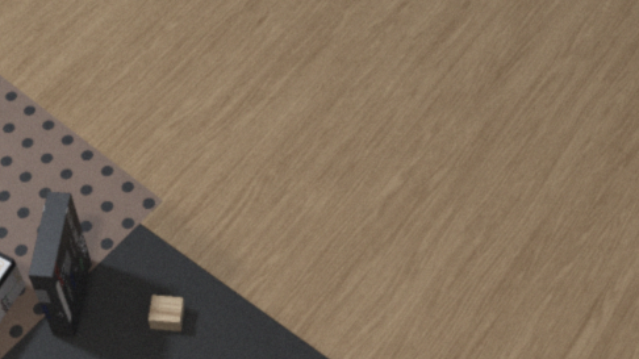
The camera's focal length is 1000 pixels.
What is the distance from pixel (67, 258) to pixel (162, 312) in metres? 0.128
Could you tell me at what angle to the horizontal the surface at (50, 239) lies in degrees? 0
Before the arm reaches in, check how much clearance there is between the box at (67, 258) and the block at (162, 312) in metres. 0.081
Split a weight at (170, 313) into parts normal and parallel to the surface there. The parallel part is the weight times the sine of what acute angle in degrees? 0
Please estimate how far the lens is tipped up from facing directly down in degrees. 31
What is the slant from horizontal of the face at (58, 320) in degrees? 90
